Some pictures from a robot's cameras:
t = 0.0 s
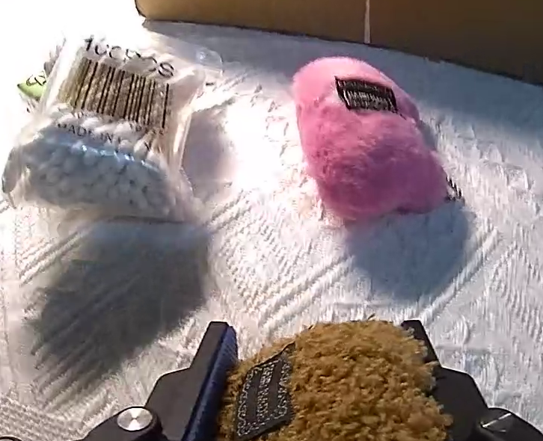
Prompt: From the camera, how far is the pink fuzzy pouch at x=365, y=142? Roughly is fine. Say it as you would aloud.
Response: Fourteen centimetres

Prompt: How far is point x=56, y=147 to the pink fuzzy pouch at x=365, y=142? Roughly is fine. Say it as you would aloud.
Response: Ten centimetres

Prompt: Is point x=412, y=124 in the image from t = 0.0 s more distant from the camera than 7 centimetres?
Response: Yes

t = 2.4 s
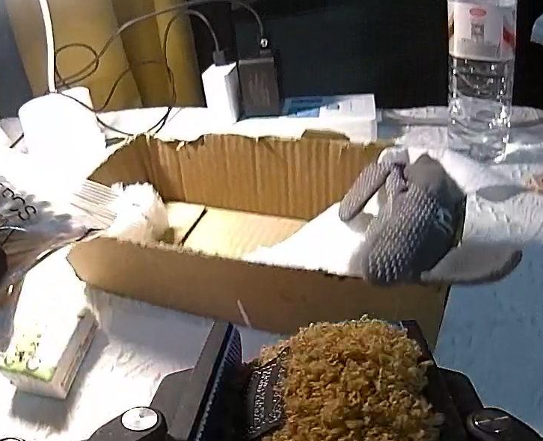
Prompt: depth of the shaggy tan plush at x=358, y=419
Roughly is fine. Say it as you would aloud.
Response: Eight centimetres

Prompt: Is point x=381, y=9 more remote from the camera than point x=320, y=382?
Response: Yes

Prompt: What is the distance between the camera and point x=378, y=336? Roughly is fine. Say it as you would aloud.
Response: Ten centimetres

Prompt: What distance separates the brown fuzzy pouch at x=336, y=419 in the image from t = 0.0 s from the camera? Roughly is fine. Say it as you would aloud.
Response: Eight centimetres

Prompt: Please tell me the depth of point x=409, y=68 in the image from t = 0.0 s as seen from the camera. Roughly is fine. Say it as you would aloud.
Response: Twenty-one centimetres

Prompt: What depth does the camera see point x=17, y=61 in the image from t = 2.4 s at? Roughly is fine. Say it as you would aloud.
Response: Sixty-three centimetres

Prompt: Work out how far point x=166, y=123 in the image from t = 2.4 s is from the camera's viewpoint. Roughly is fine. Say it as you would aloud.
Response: Fifty-five centimetres

